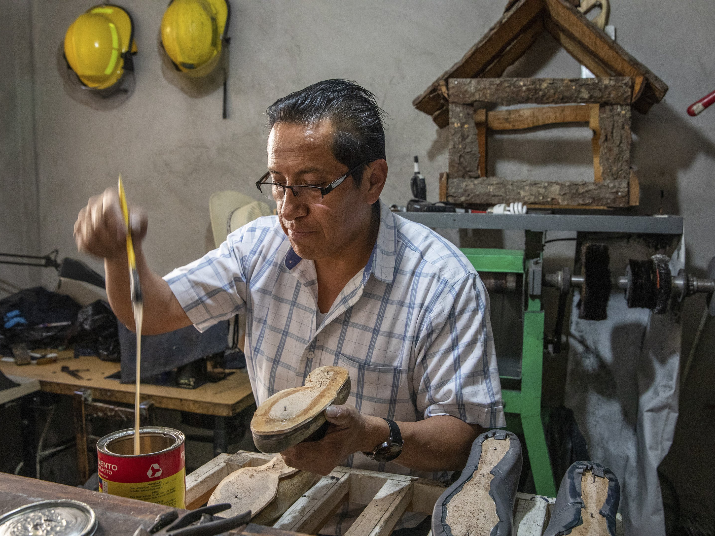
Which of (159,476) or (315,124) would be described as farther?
(315,124)

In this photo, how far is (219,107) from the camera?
324 cm

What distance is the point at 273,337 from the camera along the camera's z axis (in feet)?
4.69

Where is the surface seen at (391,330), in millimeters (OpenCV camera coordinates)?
(78, 146, 1320)

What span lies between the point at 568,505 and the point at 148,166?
125 inches

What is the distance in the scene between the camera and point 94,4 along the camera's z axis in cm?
345

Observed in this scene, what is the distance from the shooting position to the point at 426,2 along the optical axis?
282 cm

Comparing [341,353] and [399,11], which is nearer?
[341,353]

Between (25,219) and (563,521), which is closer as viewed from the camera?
(563,521)

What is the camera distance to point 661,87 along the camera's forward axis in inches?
87.2

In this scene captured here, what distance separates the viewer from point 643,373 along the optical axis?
7.20 feet

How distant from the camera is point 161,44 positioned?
329 centimetres

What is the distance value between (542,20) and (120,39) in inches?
91.6

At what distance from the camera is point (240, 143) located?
10.5ft

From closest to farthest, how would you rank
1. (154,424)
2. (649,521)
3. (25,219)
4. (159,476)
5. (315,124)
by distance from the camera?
(159,476) → (315,124) → (649,521) → (154,424) → (25,219)

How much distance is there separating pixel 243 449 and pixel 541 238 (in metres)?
1.96

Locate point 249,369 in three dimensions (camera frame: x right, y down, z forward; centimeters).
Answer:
(-29, 28, 154)

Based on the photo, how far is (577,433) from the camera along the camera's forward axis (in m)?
2.16

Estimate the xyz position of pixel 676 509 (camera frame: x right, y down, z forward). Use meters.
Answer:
(1.46, 1.10, 2.60)

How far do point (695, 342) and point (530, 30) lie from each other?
5.11 feet

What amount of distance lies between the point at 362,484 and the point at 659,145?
2.19m

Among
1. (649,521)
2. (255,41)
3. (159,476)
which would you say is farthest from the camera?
(255,41)

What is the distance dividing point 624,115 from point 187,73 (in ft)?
7.24
